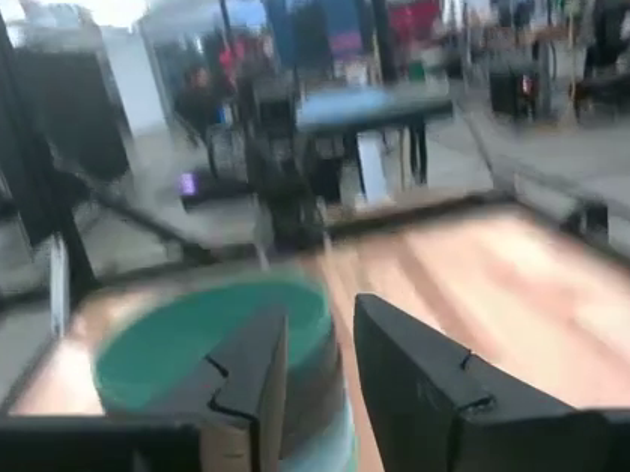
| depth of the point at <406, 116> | 1.154 m |
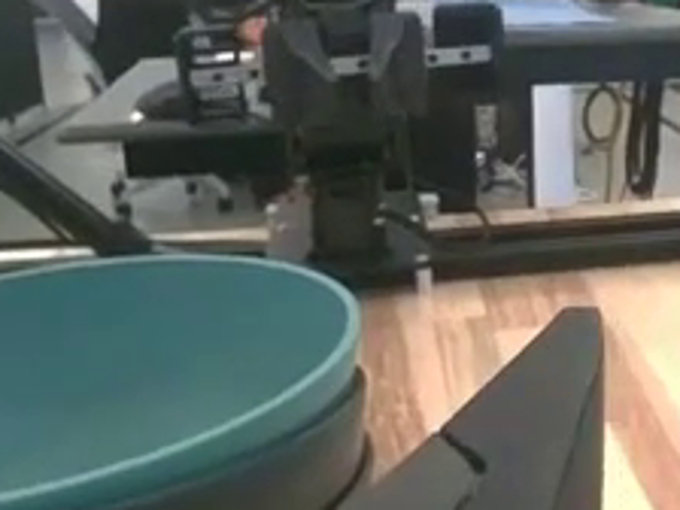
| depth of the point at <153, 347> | 0.318 m |
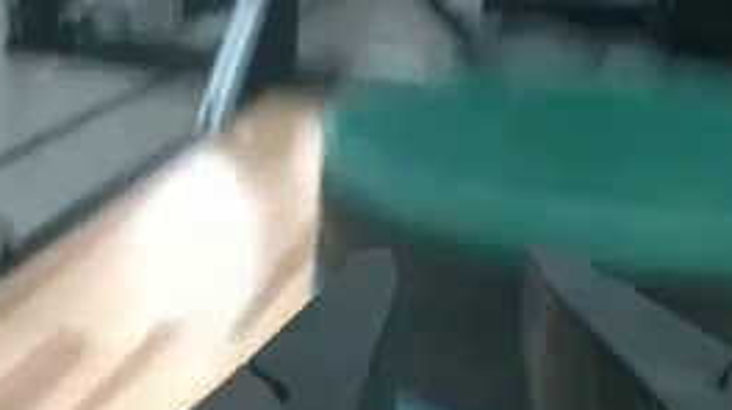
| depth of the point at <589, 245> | 0.181 m |
